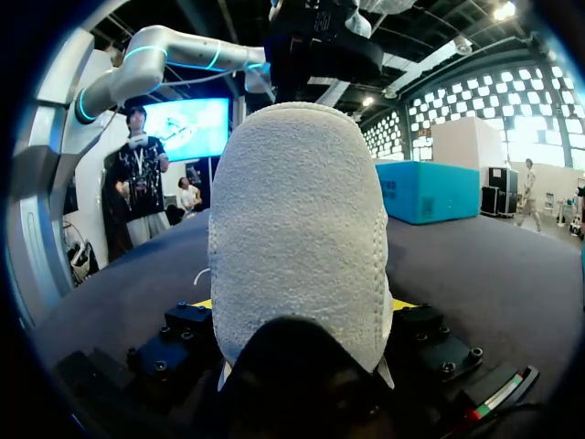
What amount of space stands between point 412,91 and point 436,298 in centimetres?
745.9

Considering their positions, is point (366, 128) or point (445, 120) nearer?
point (445, 120)

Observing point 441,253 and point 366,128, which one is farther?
point 366,128

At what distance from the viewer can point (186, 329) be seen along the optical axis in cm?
6.4

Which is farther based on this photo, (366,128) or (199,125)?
(366,128)

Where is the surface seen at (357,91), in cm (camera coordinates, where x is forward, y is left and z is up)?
(579.9, -199.0, 505.9)

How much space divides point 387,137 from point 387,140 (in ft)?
0.379

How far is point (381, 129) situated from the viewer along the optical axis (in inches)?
254.85

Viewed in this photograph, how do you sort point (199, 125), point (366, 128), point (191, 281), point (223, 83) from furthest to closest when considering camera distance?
point (366, 128)
point (223, 83)
point (199, 125)
point (191, 281)

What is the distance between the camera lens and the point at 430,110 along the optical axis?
4322mm

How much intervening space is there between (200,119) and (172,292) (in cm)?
194.7

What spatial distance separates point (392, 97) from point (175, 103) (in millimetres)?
6844

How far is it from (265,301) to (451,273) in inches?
8.64

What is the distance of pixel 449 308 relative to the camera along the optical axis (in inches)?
4.72

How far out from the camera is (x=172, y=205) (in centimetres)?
279.6

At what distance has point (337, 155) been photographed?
5.7cm

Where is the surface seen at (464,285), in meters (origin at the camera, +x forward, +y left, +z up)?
(0.143, -0.167, -0.064)

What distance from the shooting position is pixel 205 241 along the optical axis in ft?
1.151

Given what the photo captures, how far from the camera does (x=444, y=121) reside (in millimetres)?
3935

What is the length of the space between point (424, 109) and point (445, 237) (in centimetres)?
671.1

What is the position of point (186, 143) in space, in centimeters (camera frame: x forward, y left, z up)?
(147.6, 114.9, 78.8)

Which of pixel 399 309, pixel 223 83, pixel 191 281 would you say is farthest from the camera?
pixel 223 83

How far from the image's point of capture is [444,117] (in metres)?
3.898
